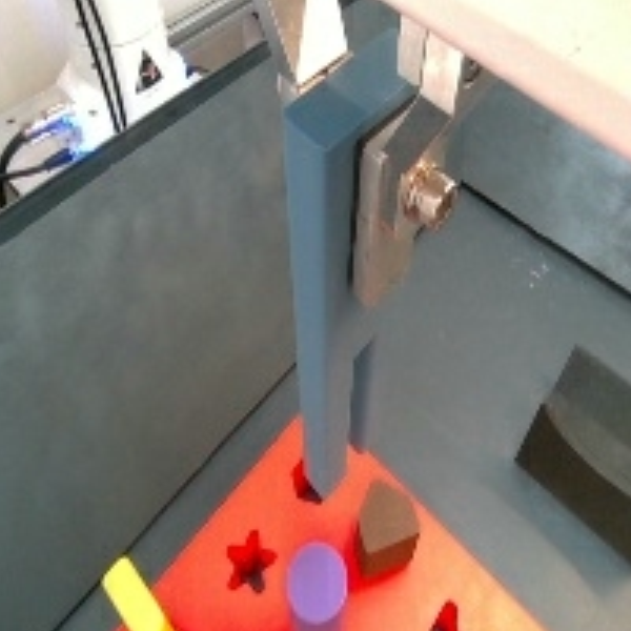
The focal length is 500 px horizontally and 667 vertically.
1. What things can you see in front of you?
I can see a blue-grey forked piece, a red board with pegs, a yellow piece, a dark block, grey walls and some white equipment.
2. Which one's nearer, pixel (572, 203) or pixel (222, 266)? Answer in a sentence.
The nearer one is pixel (222, 266).
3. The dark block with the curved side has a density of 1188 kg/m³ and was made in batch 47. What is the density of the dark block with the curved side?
The dark block's density is 1188 kg/m³.
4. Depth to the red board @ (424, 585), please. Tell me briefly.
Somewhere near 353 millimeters.
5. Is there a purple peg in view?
Yes, there is.
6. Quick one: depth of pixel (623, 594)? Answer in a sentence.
That's 395 millimeters.
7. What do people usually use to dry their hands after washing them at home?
A towel
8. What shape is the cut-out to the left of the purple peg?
A star
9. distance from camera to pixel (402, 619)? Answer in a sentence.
That's 341 millimeters.
